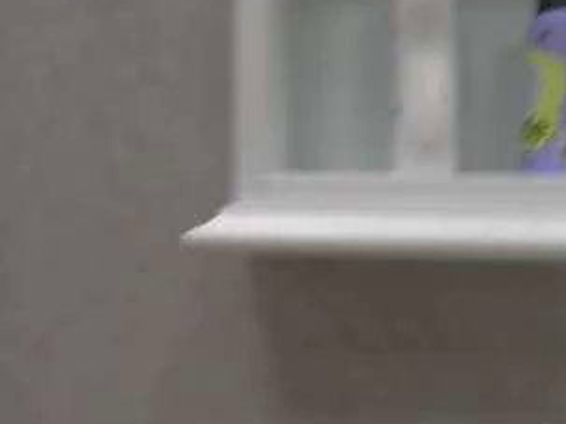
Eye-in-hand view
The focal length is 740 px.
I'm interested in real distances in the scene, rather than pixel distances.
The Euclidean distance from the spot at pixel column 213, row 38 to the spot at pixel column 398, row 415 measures 28.5 centimetres.
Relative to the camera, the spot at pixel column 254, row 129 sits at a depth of 41.1 centimetres.
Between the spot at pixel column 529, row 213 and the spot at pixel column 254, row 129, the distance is 15.5 centimetres.
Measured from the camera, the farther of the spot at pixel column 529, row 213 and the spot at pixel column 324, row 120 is the spot at pixel column 324, row 120.
